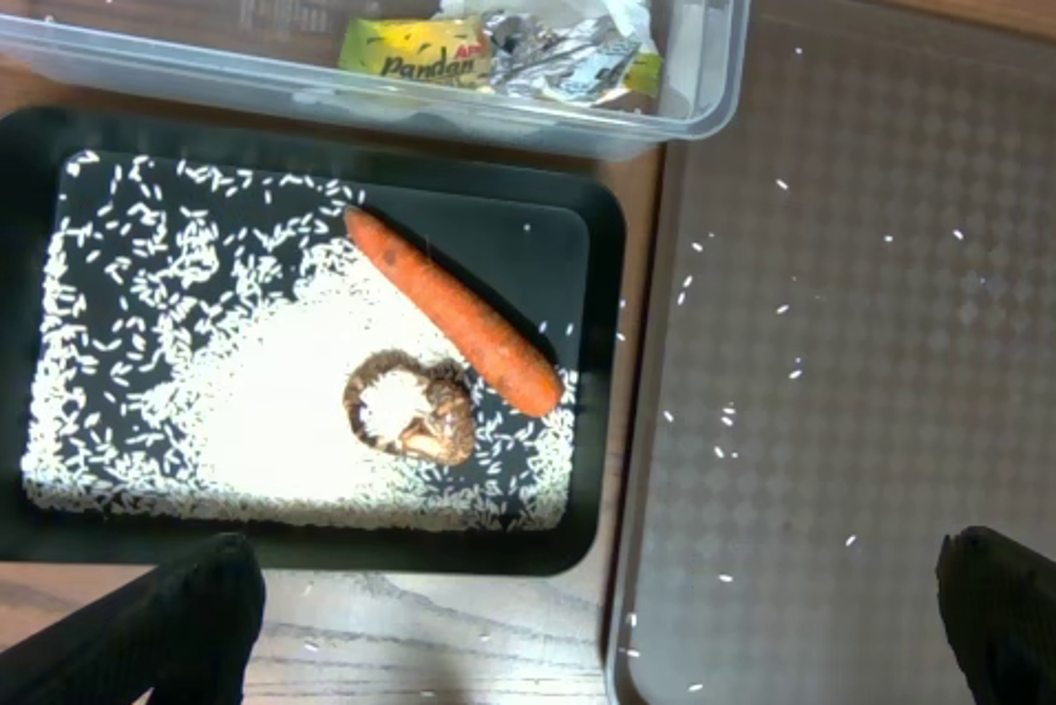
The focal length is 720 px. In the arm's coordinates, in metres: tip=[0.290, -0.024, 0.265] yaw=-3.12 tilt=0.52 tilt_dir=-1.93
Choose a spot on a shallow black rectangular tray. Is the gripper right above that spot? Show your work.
Shallow black rectangular tray: at (442, 195)
Going straight down, the gripper lands at: (485, 396)
Gap right in the image ≈ -0.022 m
Gap up in the image ≈ 0.099 m
Image right, in the arm's axes = (cos(yaw), sin(yaw)) = (cos(-3.12), sin(-3.12)) = (-1.000, -0.022)
Image up, in the arm's axes = (-sin(yaw), cos(yaw)) = (0.022, -1.000)
Move = gap right * image right + gap up * image up = -0.022 * (-1.000, -0.022) + 0.099 * (0.022, -1.000) = (0.024, -0.099) m
Target = tip + move = (0.290, -0.024) + (0.024, -0.099) = (0.314, -0.123) m
Distance to move = sqrt(0.024^2 + (-0.099)^2) = 0.102 m
Lined up (within 0.02 m)? 0.102 >= 0.02, so no
